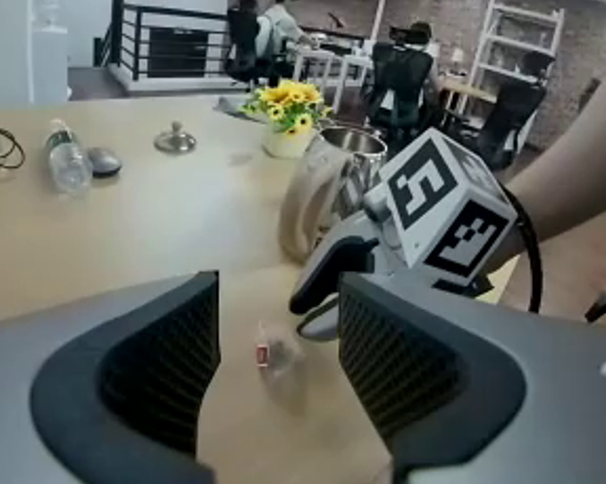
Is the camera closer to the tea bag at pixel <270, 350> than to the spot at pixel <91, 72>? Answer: Yes
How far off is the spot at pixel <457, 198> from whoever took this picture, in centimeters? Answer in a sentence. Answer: Looking through the camera, the spot at pixel <457, 198> is about 18.4 centimeters away.
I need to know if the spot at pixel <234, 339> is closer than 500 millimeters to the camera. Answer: Yes
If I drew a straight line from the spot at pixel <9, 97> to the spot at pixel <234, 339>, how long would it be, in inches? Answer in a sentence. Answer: As the crow flies, the spot at pixel <9, 97> to the spot at pixel <234, 339> is 45.1 inches.
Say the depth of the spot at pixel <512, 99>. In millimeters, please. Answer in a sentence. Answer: In camera coordinates, the spot at pixel <512, 99> has a depth of 1896 millimeters.
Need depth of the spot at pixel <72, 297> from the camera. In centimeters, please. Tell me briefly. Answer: The spot at pixel <72, 297> sits 32.0 centimeters from the camera.
